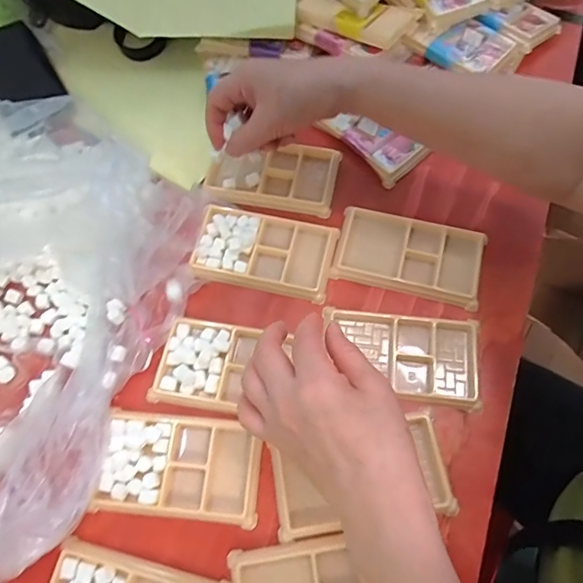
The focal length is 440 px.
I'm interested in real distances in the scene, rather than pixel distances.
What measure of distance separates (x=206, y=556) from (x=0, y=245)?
1.119 feet

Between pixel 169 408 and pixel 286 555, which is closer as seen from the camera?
pixel 286 555

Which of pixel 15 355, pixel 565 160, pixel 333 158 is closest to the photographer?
pixel 565 160

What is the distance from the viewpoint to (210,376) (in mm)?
387

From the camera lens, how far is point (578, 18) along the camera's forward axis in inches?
21.33

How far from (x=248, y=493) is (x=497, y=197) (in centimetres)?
35.8

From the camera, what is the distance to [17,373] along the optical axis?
398 mm

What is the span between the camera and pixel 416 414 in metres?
0.37

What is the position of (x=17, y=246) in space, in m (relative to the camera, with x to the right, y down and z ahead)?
(-0.265, -0.043, 0.429)

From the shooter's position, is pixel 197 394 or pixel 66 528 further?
pixel 197 394

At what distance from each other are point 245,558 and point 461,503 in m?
0.17

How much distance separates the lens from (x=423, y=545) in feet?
0.77

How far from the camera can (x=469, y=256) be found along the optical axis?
0.42 m

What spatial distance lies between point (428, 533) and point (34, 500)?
285 mm

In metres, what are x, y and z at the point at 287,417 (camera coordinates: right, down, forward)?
(-0.002, 0.075, 0.261)

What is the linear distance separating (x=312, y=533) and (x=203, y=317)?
207mm

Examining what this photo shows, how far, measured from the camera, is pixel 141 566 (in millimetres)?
333

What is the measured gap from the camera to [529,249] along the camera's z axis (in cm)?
42.2

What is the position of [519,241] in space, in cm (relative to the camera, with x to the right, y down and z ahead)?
(22.2, -4.9, 42.8)

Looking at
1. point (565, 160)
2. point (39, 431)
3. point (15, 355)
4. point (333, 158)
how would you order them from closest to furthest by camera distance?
point (565, 160) → point (39, 431) → point (15, 355) → point (333, 158)

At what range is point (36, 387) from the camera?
385 millimetres

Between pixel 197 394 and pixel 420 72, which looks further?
pixel 197 394
